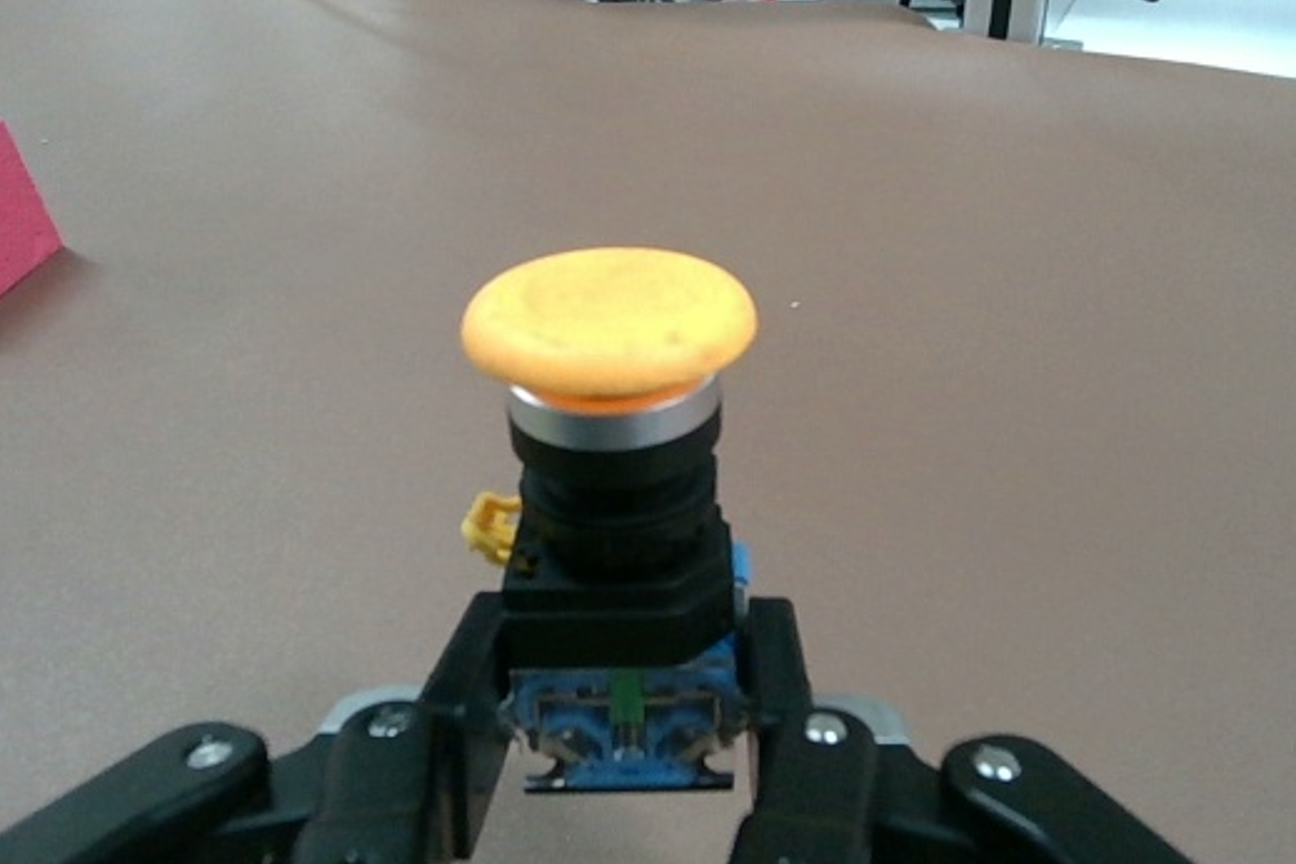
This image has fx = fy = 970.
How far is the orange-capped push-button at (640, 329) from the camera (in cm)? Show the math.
Physical size ≈ 3.6 cm
Edge pixels: (463, 329), (755, 329)
Apparent size = 755 − 463 = 292 px
Depth = focal length × physical size / apparent size = 970 × 3.6 / 292 = 12.0 cm
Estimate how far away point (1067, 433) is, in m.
0.289
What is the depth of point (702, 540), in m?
0.135
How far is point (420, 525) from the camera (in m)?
0.274
